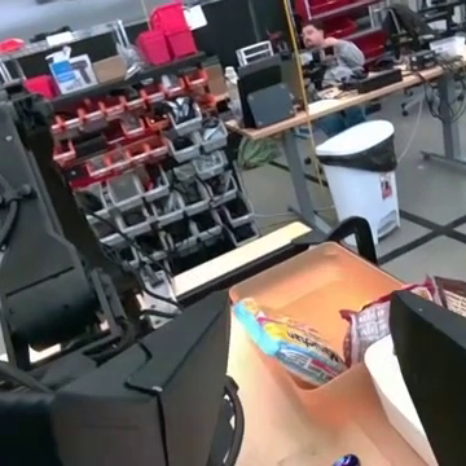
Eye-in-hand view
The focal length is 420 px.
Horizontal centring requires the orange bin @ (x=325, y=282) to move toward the left.
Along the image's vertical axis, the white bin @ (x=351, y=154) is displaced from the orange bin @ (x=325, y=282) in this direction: up.
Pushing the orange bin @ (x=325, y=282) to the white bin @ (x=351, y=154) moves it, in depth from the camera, farther
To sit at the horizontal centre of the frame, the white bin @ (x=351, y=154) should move left.
